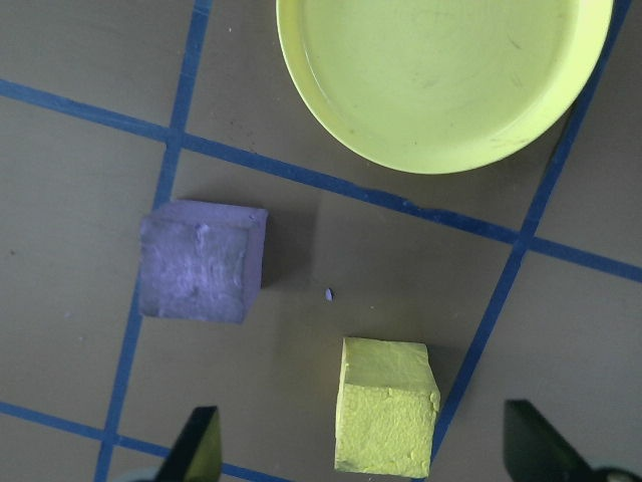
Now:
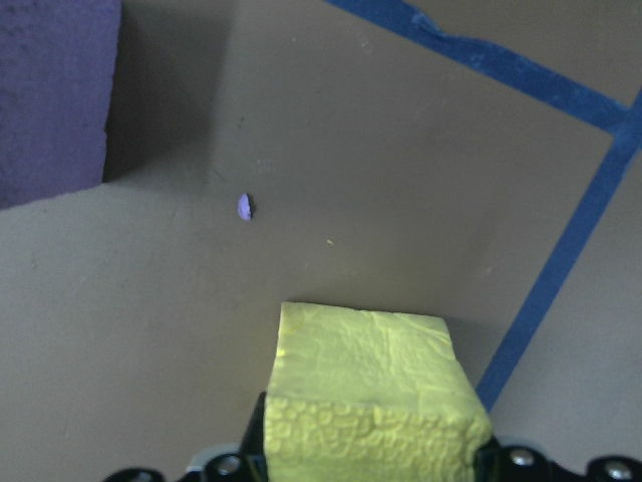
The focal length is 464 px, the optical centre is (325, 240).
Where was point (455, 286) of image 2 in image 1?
[439, 324]
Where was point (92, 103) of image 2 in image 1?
[260, 261]
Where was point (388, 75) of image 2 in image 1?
[394, 229]
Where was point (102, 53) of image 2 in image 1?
[262, 238]
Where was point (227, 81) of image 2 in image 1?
[316, 239]
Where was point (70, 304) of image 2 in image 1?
[246, 346]
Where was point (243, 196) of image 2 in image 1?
[327, 289]
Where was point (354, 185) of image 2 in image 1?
[382, 280]
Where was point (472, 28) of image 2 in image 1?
[433, 204]
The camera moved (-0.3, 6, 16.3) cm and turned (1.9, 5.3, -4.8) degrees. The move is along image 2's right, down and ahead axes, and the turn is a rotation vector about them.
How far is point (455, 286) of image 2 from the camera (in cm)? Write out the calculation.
In image 1: (439, 324)
Lens distortion: small
Without the rotation = (439, 324) rotated by (-1.9, -5.3, 4.8) degrees = (387, 346)
Shift in x = 387 - 455 = -68 px
Pixels from centre = 387 - 325 = 62 px
Depth = (focal length · move right - pixels from centre · move ahead) / shift = (464 · (-0.3) - 62 · 16.3) / (-68) = (-139.2 - 1010.6) / (-68) = -1149.8 / (-68) = 16.9 cm
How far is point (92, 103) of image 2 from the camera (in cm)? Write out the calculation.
In image 1: (260, 261)
Lens distortion: small
Without the rotation = (260, 261) rotated by (-1.9, -5.3, 4.8) degrees = (213, 270)
Shift in y = 270 - 103 = 167 px
Pixels from centre = 270 - 240 = 30 px
Depth = (focal length · move down - pixels from centre · move ahead) / shift = (464 · 6 - 30 · 16.3) / 167 = (2784 - 489) / 167 = 2295 / 167 = 13.7 cm
